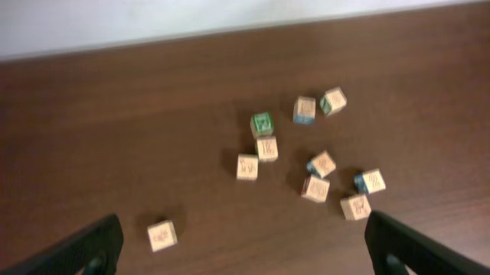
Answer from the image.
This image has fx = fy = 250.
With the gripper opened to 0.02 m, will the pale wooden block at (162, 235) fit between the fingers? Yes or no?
No.
